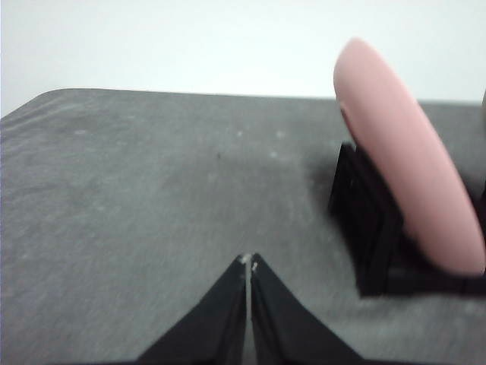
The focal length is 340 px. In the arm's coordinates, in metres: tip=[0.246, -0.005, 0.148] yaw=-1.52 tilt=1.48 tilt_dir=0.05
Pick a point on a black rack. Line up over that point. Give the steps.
Black rack: at (390, 266)
Spot straight below the gripper: below the picture
Offset right in the picture ~ 0.114 m
Offset up in the picture ~ 0.117 m
Picture right, in the arm's axes = (cos(yaw), sin(yaw)) = (cos(-1.52), sin(-1.52)) = (0.051, -0.999)
Picture up, in the arm's axes = (-sin(yaw), cos(yaw)) = (0.999, 0.051)
Move = offset right * picture right + offset up * picture up = 0.114 * (0.051, -0.999) + 0.117 * (0.999, 0.051) = (0.123, -0.108) m
Goal = tip + move = (0.246, -0.005) + (0.123, -0.108) = (0.369, -0.113) m
Distance to move = sqrt(0.123**2 + (-0.108)**2) = 0.164 m
Lined up before moving (within 0.02 m)? 0.164 >= 0.02, so no
